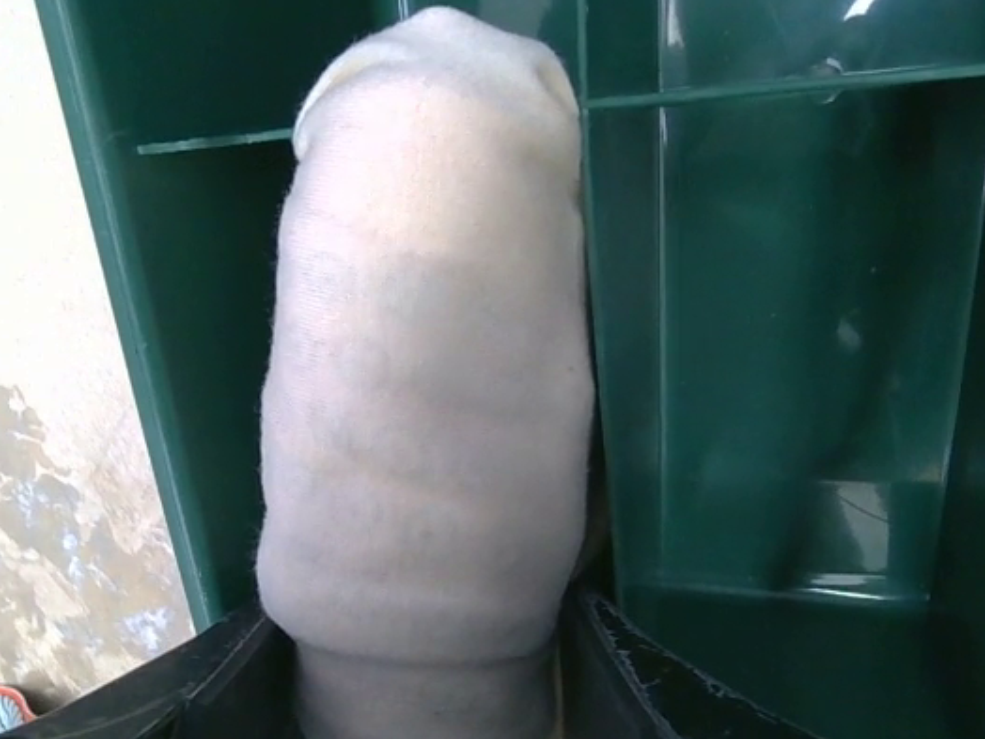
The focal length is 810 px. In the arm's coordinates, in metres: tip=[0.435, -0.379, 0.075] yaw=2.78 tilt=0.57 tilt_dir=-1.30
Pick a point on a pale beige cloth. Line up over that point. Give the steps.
Pale beige cloth: at (427, 382)
Going straight down, the gripper lands at: (435, 581)
Error right in the picture ≈ 0.013 m
Error up in the picture ≈ 0.049 m
Picture right, in the arm's axes = (cos(yaw), sin(yaw)) = (cos(2.78), sin(2.78)) = (-0.935, 0.354)
Picture up, in the arm's axes = (-sin(yaw), cos(yaw)) = (-0.354, -0.935)
Move = error right × picture right + error up × picture up = 0.013 × (-0.935, 0.354) + 0.049 × (-0.354, -0.935) = (-0.030, -0.041) m
New position = tip + move = (0.435, -0.379) + (-0.030, -0.041) = (0.405, -0.420) m
Length of the move = √((-0.030)² + (-0.041)²) = 0.051 m
Lined up already (within 0.02 m)? 0.051 ≥ 0.02, so no
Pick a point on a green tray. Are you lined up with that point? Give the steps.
Green tray: at (925, 181)
Going straight down, the gripper lands at: (435, 581)
Error right in the picture ≈ 0.074 m
Error up in the picture ≈ 0.068 m
Picture right, in the arm's axes = (cos(yaw), sin(yaw)) = (cos(2.78), sin(2.78)) = (-0.935, 0.354)
Picture up, in the arm's axes = (-sin(yaw), cos(yaw)) = (-0.354, -0.935)
Move = error right × picture right + error up × picture up = 0.074 × (-0.935, 0.354) + 0.068 × (-0.354, -0.935) = (-0.093, -0.037) m
New position = tip + move = (0.435, -0.379) + (-0.093, -0.037) = (0.342, -0.416) m
Length of the move = √((-0.093)² + (-0.037)²) = 0.100 m
Lined up (within 0.02 m)? 0.100 ≥ 0.02, so no
